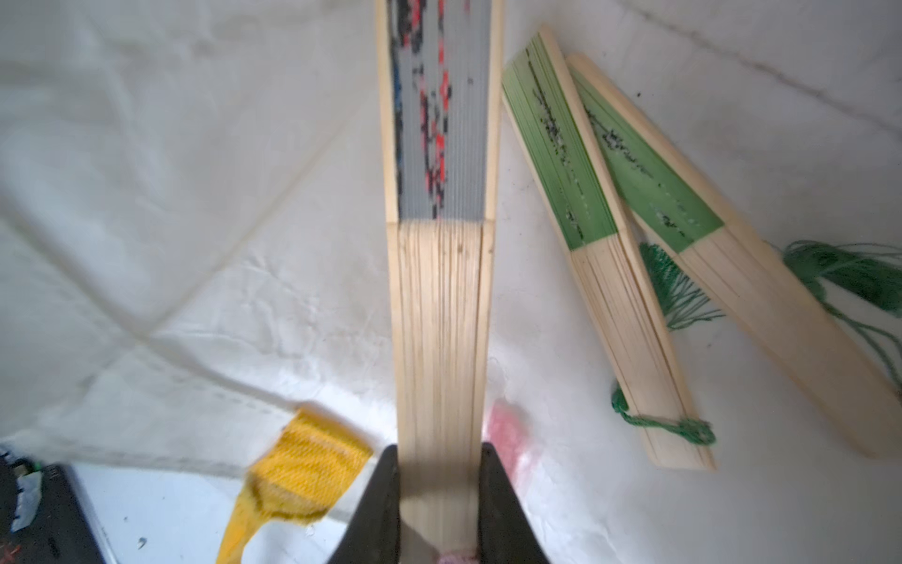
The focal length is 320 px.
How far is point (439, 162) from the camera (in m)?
0.06
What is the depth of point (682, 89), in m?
0.16
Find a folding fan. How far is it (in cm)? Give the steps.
Location: (439, 293)
Endpoints: (389, 277), (491, 277)
Span in pixels = 491 - 389 = 102 px
True span ~ 2.2 cm
Depth = focal length * true span / span in pixels = 320 * 2.2 / 102 = 6.9 cm
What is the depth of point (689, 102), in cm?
15.7
